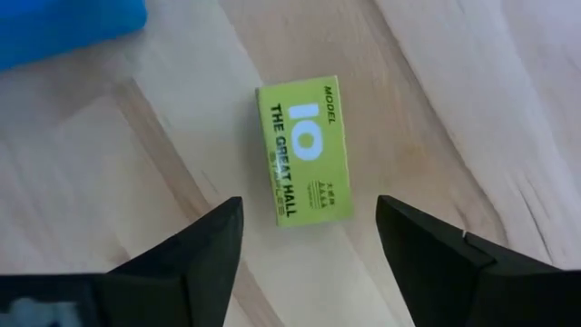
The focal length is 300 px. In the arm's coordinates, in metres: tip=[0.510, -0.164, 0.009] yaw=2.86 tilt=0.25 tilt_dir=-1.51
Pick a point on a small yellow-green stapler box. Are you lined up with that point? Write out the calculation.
Small yellow-green stapler box: pixel (304, 149)
Going straight down, the gripper lands at: (318, 211)
Gap right in the image ≈ -0.005 m
Gap up in the image ≈ 0.022 m
Image right, in the arm's axes = (cos(yaw), sin(yaw)) = (cos(2.86), sin(2.86)) = (-0.961, 0.278)
Image up, in the arm's axes = (-sin(yaw), cos(yaw)) = (-0.278, -0.961)
Move = gap right × image right + gap up × image up = -0.005 × (-0.961, 0.278) + 0.022 × (-0.278, -0.961) = (-0.001, -0.023) m
Goal = tip + move = (0.510, -0.164) + (-0.001, -0.023) = (0.509, -0.187) m
Distance to move = √((-0.001)² + (-0.023)²) = 0.023 m
Lined up (within 0.02 m)? 0.023 ≥ 0.02, so no
